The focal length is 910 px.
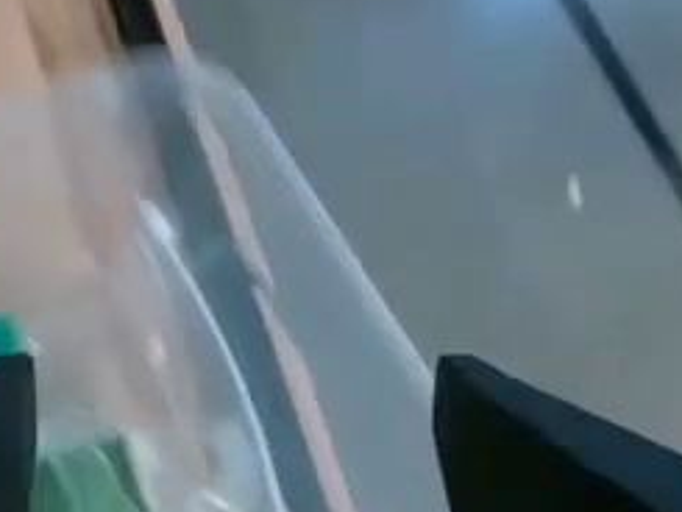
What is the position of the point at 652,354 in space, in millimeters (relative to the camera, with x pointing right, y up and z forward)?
(548, -177, 1780)

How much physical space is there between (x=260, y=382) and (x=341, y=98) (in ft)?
4.38

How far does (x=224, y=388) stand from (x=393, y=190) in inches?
49.68

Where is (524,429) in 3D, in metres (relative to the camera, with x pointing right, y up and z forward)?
(0.017, -0.016, 0.090)

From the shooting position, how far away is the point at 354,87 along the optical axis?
176.6 cm

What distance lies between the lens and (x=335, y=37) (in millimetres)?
1808

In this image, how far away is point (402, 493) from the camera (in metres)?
0.46

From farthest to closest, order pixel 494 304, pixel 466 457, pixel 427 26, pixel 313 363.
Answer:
pixel 427 26, pixel 494 304, pixel 313 363, pixel 466 457

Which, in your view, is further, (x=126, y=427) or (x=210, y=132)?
(x=210, y=132)

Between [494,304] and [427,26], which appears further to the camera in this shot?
[427,26]

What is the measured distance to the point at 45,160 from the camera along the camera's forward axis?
0.46m

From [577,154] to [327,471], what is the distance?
5.272ft

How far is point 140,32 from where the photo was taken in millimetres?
525

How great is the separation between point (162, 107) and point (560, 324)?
1319 millimetres

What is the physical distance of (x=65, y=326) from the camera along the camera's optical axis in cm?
42.5

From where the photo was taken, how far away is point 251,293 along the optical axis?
479mm

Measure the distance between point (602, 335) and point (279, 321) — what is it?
1364 millimetres

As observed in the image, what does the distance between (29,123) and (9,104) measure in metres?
0.02

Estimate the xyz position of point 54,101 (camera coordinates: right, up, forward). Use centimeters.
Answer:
(-15.9, 8.6, 48.2)

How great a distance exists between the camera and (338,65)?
1776 mm

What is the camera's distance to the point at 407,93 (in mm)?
1825

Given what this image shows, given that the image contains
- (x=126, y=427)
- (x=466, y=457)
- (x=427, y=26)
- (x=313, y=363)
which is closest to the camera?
(x=466, y=457)
